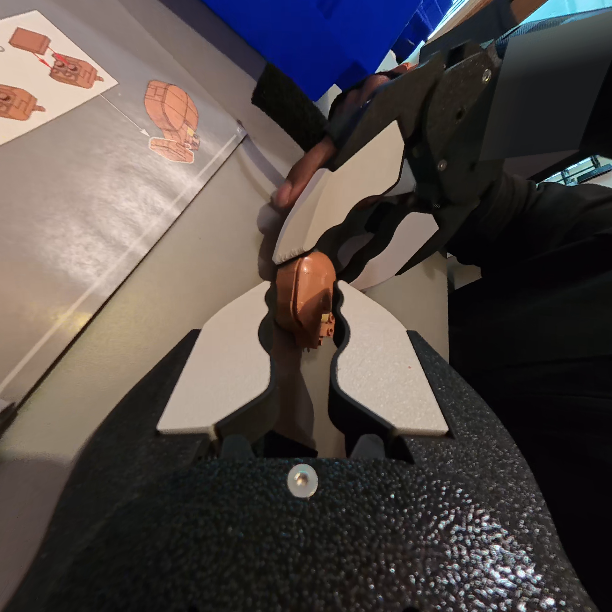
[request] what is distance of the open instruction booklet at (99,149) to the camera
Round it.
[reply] 4 inches
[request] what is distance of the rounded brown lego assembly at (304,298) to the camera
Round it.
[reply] 5 inches
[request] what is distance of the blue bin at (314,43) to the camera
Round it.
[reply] 8 inches
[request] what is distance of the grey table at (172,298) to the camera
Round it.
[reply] 5 inches
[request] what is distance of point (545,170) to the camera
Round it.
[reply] 26 inches
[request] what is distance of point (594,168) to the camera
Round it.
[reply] 93 inches
